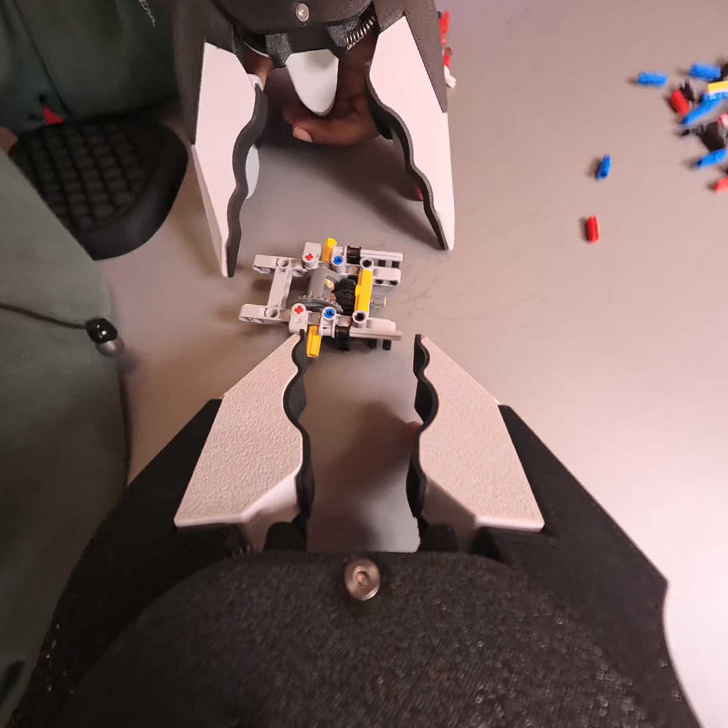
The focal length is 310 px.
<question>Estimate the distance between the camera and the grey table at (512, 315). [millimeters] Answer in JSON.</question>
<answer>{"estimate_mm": 168}</answer>
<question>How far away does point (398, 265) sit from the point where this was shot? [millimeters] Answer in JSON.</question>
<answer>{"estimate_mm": 181}</answer>
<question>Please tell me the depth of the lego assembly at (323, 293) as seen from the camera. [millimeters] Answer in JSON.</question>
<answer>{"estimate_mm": 163}</answer>
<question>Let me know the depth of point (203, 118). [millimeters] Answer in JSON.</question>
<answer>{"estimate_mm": 146}</answer>
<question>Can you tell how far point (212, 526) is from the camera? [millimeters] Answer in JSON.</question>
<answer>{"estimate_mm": 61}</answer>
